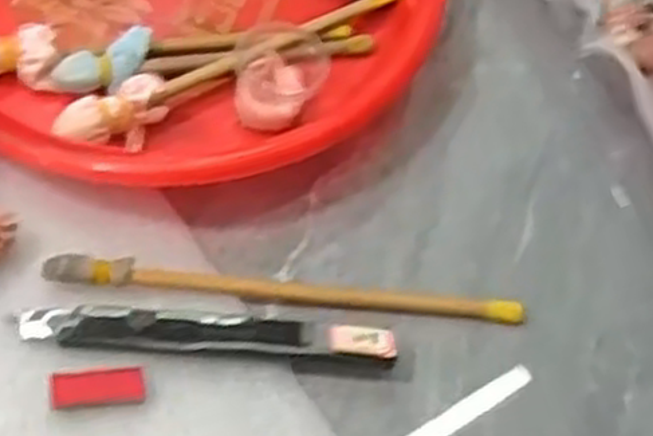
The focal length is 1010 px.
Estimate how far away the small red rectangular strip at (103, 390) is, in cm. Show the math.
Opposite edges: (49, 391), (146, 384)
True size ≈ 3.4 cm
Size in pixels = √((146 - 49)² + (391 - 384)²) = 97 px
Distance = focal length · true size / size in pixels = 1010 · 3.4 / 97 = 35.4 cm
